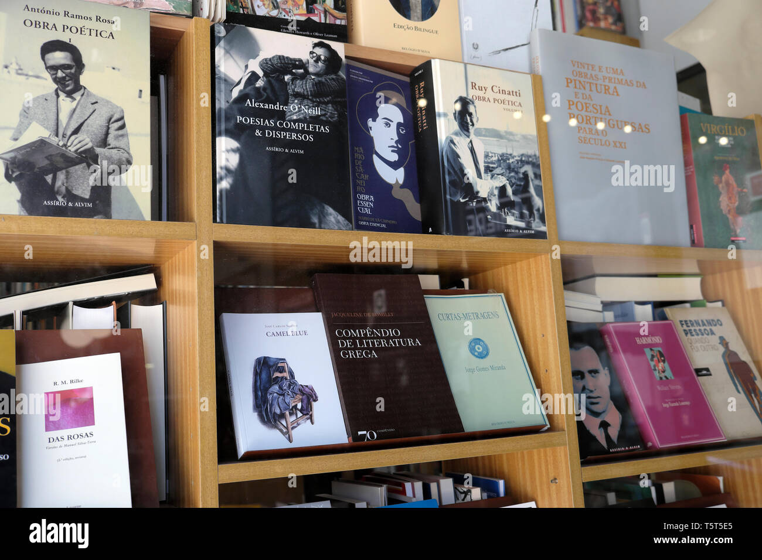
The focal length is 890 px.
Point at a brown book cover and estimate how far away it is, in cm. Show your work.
Location: (130, 388)
Edge pixels: (69, 331), (157, 505)
Size in the image = sqrt((157 - 69)**2 + (505 - 331)**2) = 195 px
Physical size ~ 20.0 cm
Distance = focal length * physical size / size in the image = 890 * 20.0 / 195 = 91.3 cm
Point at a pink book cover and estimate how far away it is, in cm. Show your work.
Location: (660, 385)
Edge pixels: (625, 324), (695, 443)
Size in the image = sqrt((695 - 625)**2 + (443 - 324)**2) = 138 px
Physical size ~ 17.6 cm
Distance = focal length * physical size / size in the image = 890 * 17.6 / 138 = 113.5 cm
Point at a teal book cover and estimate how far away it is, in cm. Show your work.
Location: (485, 362)
Edge pixels: (453, 296), (516, 427)
Size in the image = sqrt((516 - 453)**2 + (427 - 296)**2) = 145 px
Physical size ~ 17.5 cm
Distance = focal length * physical size / size in the image = 890 * 17.5 / 145 = 107.4 cm
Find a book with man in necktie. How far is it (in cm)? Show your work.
Location: (479, 151)
Edge pixels: (459, 62), (497, 236)
Size in the image = sqrt((497 - 459)**2 + (236 - 62)**2) = 178 px
Physical size ~ 21.7 cm
Distance = focal length * physical size / size in the image = 890 * 21.7 / 178 = 108.5 cm
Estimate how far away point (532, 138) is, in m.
1.109
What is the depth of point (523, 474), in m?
1.100
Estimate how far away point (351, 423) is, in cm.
95.5
